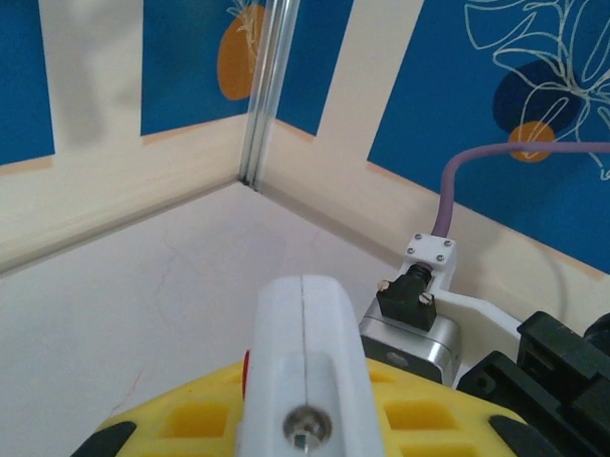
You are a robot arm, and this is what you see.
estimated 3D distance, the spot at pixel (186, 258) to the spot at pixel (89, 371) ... 21 cm
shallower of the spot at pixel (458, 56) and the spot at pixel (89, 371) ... The spot at pixel (89, 371)
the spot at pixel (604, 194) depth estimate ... 55 cm
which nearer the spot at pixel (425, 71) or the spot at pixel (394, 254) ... The spot at pixel (425, 71)
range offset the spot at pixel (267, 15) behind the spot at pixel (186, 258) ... 11 cm
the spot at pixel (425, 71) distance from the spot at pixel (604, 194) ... 31 cm
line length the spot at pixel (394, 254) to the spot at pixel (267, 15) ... 48 cm
